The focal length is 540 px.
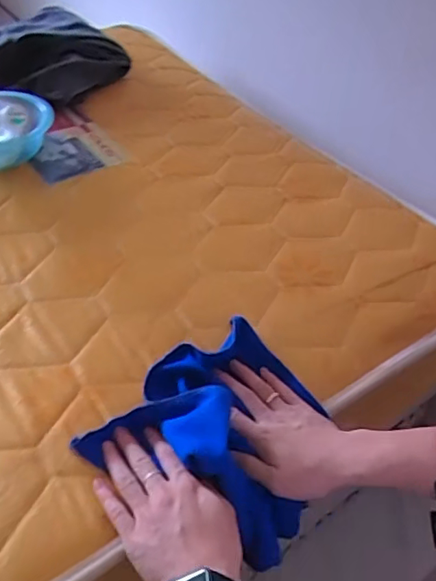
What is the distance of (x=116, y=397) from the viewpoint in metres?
0.604

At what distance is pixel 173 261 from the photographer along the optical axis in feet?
2.523

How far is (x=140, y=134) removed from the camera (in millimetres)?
997

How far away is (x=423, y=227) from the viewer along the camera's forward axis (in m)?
0.837

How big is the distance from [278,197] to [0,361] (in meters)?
0.502

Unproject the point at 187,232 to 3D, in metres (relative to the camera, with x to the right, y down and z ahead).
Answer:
(-0.047, -0.088, 0.812)

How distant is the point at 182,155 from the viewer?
0.958 meters

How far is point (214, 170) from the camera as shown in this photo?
933mm

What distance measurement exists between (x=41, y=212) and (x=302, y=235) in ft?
1.314

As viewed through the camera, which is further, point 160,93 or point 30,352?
point 160,93

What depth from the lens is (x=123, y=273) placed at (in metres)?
0.747

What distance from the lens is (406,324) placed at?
0.730 meters

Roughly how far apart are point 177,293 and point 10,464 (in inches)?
11.90

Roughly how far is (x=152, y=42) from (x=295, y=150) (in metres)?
0.574

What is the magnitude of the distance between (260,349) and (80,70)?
0.687 metres

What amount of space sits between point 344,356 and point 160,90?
0.704m

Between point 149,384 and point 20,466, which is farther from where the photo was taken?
point 149,384

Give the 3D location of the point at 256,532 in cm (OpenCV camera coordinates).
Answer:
(3.8, 23.7, 53.4)

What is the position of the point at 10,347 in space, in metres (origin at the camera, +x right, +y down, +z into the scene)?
(-0.248, 0.067, 0.633)

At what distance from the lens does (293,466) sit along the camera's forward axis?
0.535 m

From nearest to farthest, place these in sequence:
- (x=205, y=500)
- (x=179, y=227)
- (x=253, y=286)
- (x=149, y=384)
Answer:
(x=205, y=500), (x=149, y=384), (x=253, y=286), (x=179, y=227)

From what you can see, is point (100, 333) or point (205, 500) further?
point (100, 333)

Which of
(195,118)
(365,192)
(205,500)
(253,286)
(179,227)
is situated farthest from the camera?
(195,118)
